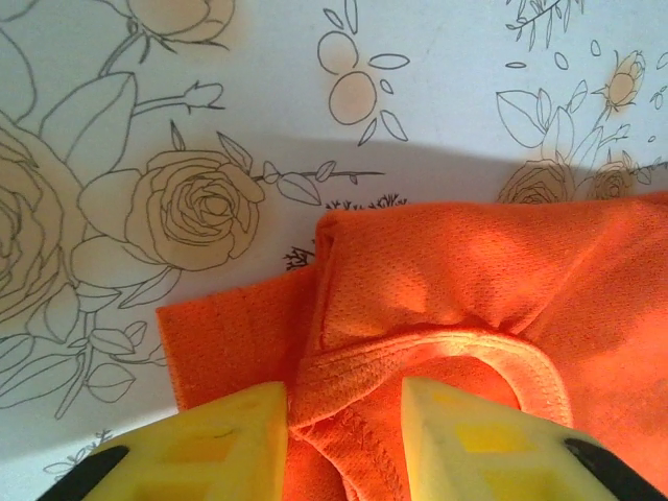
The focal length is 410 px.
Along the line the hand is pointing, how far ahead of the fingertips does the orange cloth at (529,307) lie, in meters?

0.022

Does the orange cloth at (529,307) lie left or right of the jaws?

right

